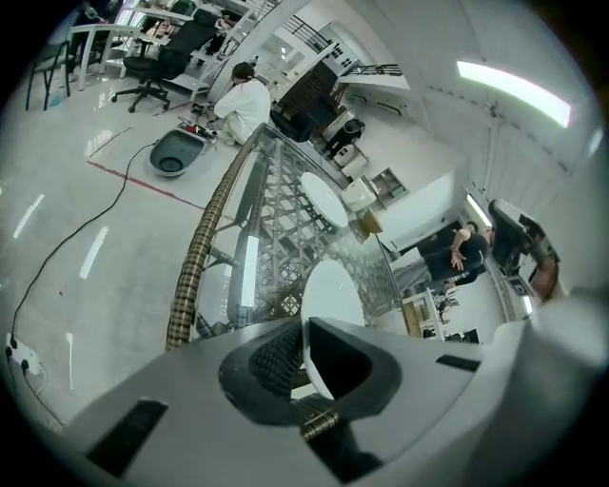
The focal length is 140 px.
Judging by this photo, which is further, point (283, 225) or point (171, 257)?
point (171, 257)

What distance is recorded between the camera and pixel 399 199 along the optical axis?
2642mm

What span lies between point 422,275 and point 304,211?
1.44 meters

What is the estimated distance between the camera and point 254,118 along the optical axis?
1.04 meters

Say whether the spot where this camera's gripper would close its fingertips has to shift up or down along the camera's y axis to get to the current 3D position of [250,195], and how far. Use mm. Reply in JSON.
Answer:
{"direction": "up", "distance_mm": 126}

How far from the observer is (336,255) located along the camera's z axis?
0.28 metres

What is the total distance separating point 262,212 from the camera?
0.628 feet

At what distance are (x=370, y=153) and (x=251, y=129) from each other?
3.80 meters

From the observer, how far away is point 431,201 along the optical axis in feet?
8.52

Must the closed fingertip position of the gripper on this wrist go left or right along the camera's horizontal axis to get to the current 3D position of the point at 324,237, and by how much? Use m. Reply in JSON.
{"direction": "right", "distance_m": 0.037}

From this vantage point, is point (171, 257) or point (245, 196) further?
point (171, 257)

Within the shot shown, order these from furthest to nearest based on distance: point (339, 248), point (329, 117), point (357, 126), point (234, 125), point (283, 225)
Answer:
point (357, 126) → point (329, 117) → point (234, 125) → point (339, 248) → point (283, 225)

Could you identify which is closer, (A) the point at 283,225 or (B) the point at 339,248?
(A) the point at 283,225

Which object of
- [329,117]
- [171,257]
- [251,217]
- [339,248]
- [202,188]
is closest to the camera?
[251,217]

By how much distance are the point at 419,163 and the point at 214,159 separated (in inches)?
150.59

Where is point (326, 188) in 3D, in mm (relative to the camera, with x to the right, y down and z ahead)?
(64, -150, 354)

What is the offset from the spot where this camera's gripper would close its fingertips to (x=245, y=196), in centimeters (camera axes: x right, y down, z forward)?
(-8.5, -12.2, 7.3)

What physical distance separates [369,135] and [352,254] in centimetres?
528.9

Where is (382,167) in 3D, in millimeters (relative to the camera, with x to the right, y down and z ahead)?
(2049, -2024, 3142)

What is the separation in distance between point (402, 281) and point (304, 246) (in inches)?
57.83

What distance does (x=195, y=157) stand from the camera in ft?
2.61

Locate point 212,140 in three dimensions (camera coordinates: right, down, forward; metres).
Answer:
(-0.811, -0.966, 1.002)

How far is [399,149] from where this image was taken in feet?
9.37

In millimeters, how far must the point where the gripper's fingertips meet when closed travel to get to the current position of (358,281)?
227

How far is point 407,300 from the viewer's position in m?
1.38

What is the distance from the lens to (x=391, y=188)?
277.3 cm

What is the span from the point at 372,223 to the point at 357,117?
6511 millimetres
